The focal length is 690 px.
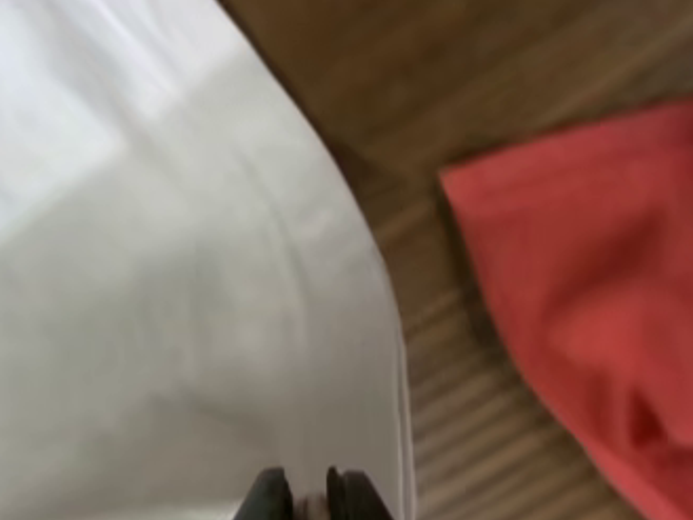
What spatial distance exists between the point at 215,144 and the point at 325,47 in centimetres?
4.0

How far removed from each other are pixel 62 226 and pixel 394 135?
0.335 ft

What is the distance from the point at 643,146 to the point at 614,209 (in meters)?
0.02

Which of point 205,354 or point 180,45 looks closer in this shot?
point 180,45

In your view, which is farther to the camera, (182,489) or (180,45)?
(182,489)

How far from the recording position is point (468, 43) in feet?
0.56

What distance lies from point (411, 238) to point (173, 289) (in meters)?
0.07

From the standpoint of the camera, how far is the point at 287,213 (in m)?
0.19

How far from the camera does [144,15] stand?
0.589 ft

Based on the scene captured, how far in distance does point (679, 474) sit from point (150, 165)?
16.9 cm

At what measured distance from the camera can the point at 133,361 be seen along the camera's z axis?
0.20m

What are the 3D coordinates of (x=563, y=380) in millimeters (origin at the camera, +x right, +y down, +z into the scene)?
(58, 32, 184)

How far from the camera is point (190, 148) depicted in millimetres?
189

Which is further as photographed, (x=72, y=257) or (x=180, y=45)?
(x=72, y=257)

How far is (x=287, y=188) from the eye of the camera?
18.8 centimetres

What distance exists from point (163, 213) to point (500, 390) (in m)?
0.11

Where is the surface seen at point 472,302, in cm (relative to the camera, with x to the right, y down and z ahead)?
(3.5, 1.2, 19.1)

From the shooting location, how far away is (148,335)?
0.666ft

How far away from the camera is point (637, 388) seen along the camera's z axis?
7.20 inches

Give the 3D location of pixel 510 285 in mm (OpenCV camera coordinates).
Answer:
(43, 7, 182)

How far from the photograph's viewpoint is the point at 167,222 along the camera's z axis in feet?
0.64
